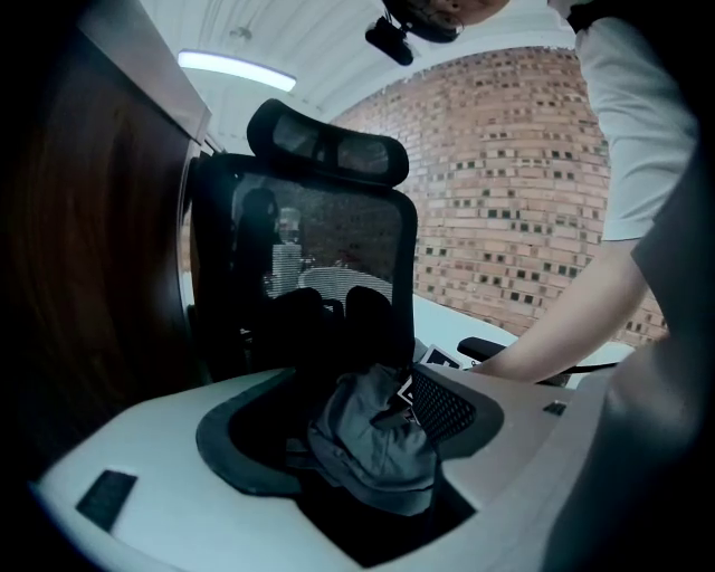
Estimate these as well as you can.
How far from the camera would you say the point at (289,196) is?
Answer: 298 millimetres
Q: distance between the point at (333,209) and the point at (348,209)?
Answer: 35 millimetres
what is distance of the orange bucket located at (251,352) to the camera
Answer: Not in this picture
